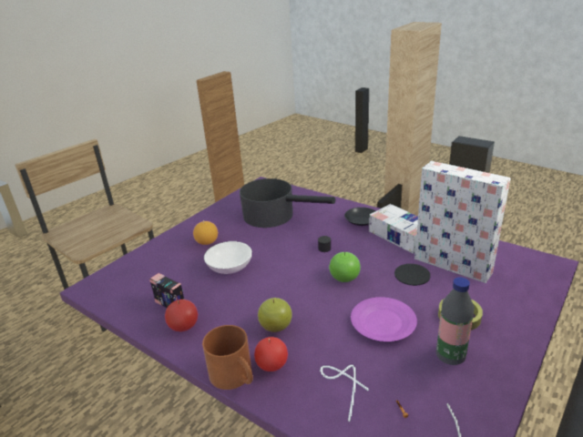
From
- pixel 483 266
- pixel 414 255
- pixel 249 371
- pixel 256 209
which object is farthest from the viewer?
pixel 256 209

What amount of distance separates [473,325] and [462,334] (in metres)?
0.136

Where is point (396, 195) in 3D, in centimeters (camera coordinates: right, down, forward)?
(61.8, -13.6, 278.8)

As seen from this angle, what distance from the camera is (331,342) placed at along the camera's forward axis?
105.3 cm

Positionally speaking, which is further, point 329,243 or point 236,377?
point 329,243

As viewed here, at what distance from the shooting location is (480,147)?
7.299ft

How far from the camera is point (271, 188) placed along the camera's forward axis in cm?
161.4

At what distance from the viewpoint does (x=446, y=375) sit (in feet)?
3.136

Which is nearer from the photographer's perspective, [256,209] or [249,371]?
[249,371]

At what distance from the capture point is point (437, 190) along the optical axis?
1.174 metres

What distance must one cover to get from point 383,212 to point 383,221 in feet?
0.169

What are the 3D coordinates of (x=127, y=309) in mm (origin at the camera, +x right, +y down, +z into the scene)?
(-412, 228, 1197)

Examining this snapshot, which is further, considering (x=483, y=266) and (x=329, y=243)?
(x=329, y=243)

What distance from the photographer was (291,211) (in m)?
1.546

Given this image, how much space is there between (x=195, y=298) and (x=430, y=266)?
628 millimetres

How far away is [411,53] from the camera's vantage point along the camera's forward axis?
244.5cm

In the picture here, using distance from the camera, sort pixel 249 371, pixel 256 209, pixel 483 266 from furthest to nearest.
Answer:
pixel 256 209 → pixel 483 266 → pixel 249 371

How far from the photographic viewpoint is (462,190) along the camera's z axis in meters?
1.133

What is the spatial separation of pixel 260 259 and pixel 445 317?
1.908 feet

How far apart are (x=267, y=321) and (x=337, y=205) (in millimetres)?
650

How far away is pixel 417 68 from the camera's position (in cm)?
246.0

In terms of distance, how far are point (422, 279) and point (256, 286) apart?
1.412 ft

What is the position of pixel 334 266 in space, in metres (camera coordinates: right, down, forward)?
(0.110, 0.122, 1.207)
